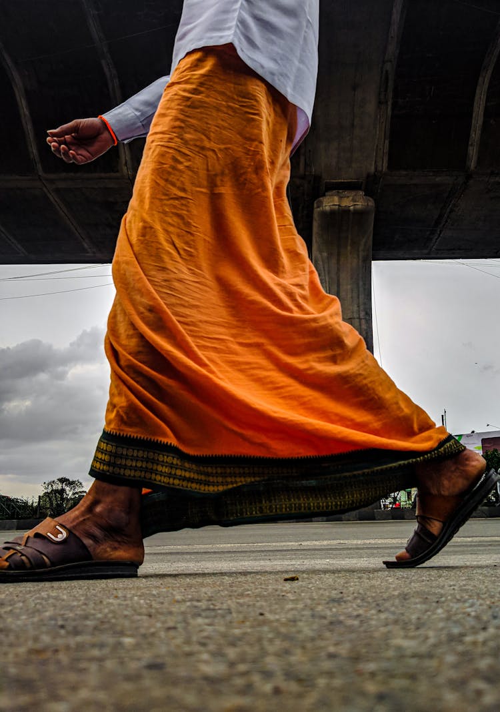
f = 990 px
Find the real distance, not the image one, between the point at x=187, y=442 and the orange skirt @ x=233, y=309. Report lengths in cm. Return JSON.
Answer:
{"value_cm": 30}
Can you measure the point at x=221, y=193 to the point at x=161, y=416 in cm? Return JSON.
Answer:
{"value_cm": 52}
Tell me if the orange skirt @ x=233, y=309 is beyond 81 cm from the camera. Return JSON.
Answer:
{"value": true}
